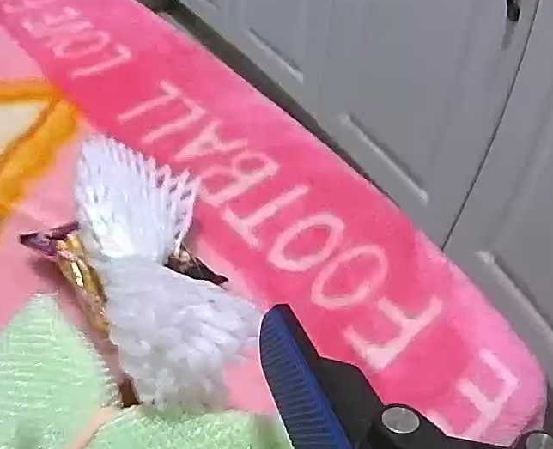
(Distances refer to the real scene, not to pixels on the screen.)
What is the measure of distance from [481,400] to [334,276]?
9.6 centimetres

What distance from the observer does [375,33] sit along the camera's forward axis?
0.86 m

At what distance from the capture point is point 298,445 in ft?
0.32

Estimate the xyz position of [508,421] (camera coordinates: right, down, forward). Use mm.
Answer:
(115, 91, 220)

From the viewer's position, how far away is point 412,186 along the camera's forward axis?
0.93m

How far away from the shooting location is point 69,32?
0.40 meters

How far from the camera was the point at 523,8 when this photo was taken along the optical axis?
0.59 meters

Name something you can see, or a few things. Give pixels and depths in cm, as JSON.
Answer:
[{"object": "gold-and-brown sweet wrapper", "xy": [69, 254], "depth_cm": 21.5}]

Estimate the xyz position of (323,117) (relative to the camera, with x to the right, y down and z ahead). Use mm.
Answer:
(103, -220, 1091)

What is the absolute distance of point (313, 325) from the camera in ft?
0.78

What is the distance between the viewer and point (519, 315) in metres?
0.78

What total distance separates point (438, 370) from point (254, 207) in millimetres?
129

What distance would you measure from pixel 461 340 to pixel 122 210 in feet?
0.56

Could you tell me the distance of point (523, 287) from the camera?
76.0 cm

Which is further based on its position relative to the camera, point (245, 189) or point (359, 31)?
point (359, 31)

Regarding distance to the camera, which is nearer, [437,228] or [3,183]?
[3,183]

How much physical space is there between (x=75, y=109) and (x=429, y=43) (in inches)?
24.05

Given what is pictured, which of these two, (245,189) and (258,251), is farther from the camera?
(245,189)
